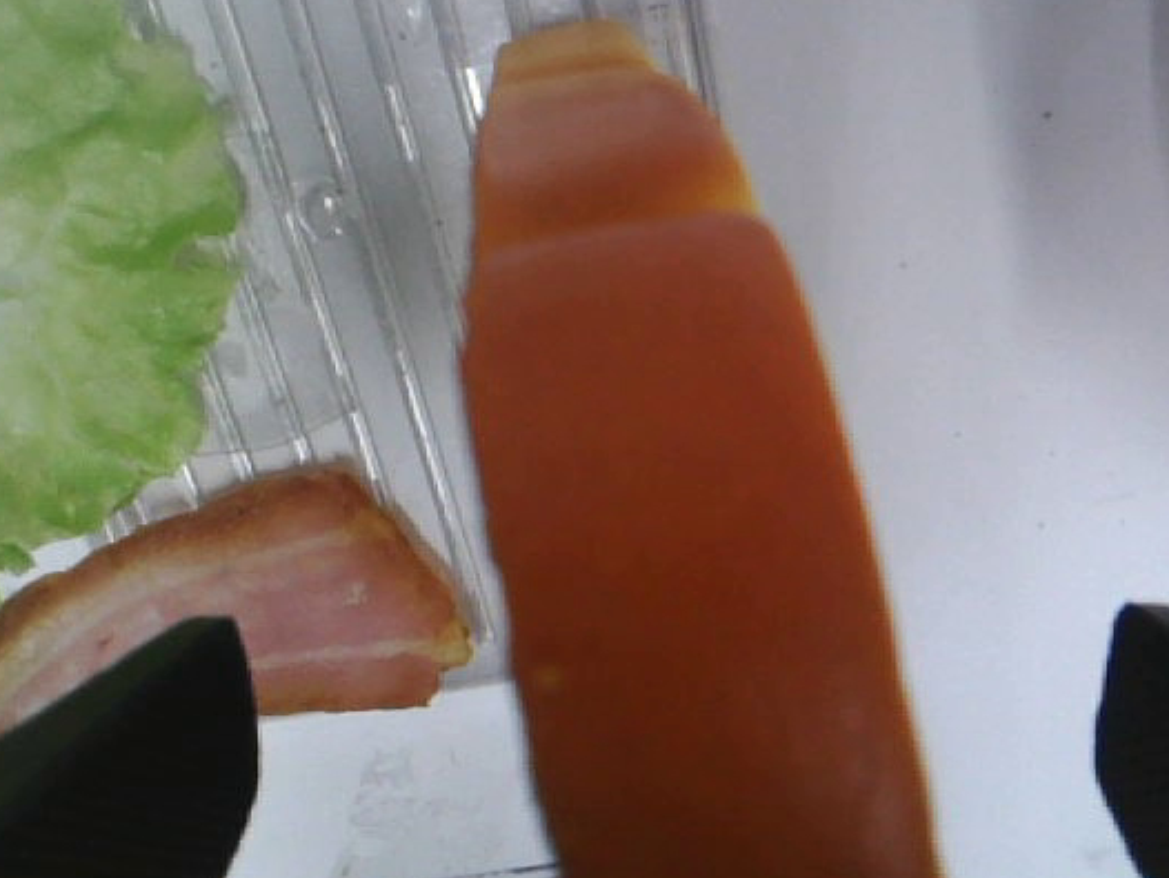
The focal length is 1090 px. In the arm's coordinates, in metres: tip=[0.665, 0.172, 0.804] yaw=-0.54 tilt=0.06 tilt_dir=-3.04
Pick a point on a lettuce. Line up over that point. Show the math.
Lettuce: at (105, 187)
Going straight down, the gripper lands at: (689, 404)
Offset right in the picture ≈ -0.091 m
Offset up in the picture ≈ 0.037 m
Picture right, in the arm's axes = (cos(yaw), sin(yaw)) = (cos(-0.54), sin(-0.54)) = (0.858, -0.514)
Picture up, in the arm's axes = (-sin(yaw), cos(yaw)) = (0.514, 0.858)
Move = offset right * picture right + offset up * picture up = -0.091 * (0.858, -0.514) + 0.037 * (0.514, 0.858) = (-0.059, 0.079) m
Goal = tip + move = (0.665, 0.172) + (-0.059, 0.079) = (0.606, 0.251) m
Distance to move = sqrt((-0.059)^2 + 0.079^2) = 0.099 m
Lined up to begin with (within 0.02 m)? 0.099 >= 0.02, so no
